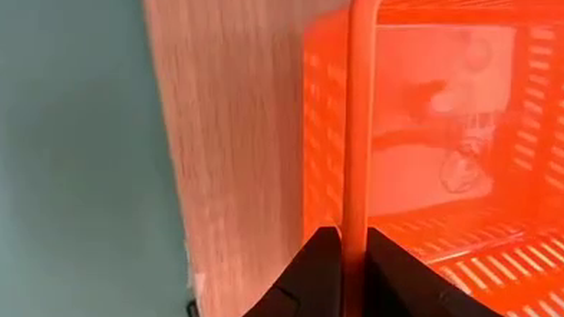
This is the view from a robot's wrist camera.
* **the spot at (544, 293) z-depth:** 17 cm
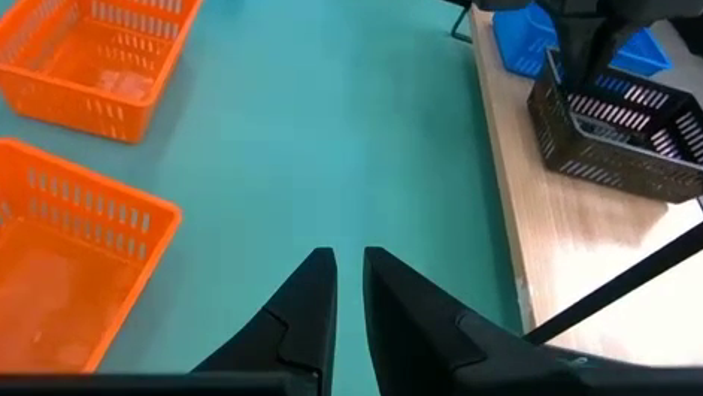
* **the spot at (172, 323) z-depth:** 28 cm
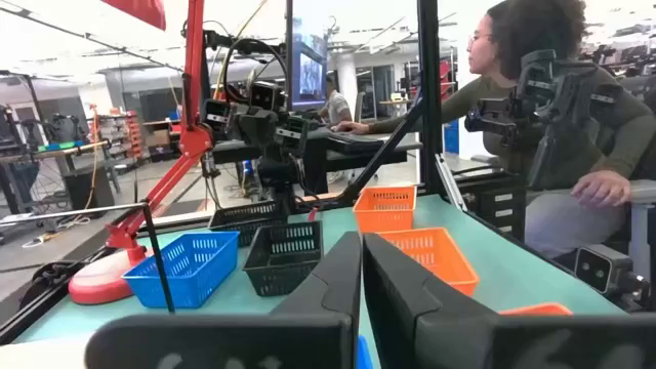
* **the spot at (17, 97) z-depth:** 353 cm
